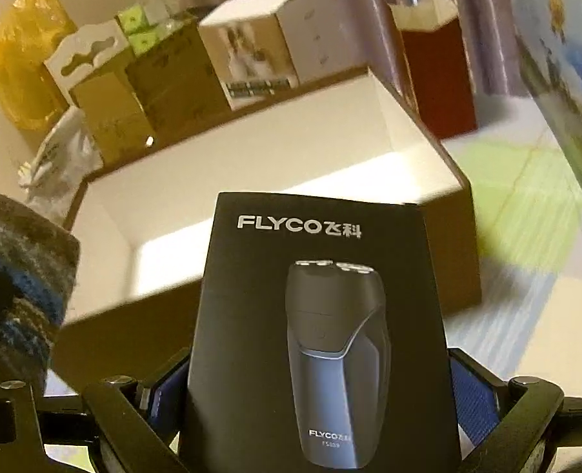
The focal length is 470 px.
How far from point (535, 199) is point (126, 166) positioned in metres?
0.429

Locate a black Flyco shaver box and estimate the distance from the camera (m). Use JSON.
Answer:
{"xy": [320, 304], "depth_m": 0.127}

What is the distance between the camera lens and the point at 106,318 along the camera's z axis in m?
0.316

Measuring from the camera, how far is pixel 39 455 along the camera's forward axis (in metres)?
0.063

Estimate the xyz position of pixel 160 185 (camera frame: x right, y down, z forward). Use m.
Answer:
(-0.148, -0.058, 0.534)

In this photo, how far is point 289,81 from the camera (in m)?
0.592

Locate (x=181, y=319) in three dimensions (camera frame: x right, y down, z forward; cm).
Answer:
(-7.6, 5.7, 32.5)

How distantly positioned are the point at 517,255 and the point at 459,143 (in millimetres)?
192

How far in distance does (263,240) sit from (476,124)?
0.465 meters

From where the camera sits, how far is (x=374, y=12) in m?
1.429

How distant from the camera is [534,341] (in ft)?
1.028

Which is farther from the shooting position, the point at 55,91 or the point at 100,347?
the point at 55,91

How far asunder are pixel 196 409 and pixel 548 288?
324 millimetres

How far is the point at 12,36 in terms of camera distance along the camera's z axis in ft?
4.301

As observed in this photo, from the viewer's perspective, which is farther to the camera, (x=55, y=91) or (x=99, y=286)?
(x=55, y=91)

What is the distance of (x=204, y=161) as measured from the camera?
52.4 cm

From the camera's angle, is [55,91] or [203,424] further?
[55,91]

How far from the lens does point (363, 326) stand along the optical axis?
0.123 m
